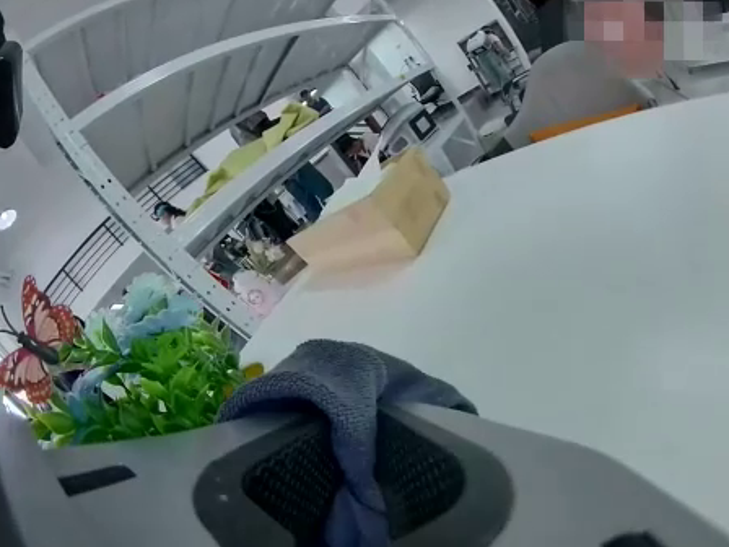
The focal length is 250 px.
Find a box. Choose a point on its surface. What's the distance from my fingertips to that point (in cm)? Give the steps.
Where the fingertips would meet: pixel (343, 395), depth: about 10.7 cm
Box: pixel (391, 222), depth: about 23.0 cm
Ahead = object depth - fingertip depth = 23.0 - 10.7 = 12.3 cm
Right of the fingertips: about 3.8 cm
Down from the fingertips: about -10.8 cm
Distance = sqrt(ahead^2 + right^2 + down^2) = sqrt(12.3^2 + 3.8^2 + (-10.8)^2) = 16.8 cm
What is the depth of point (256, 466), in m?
0.06
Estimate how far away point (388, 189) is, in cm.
22.9
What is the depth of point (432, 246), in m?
0.25
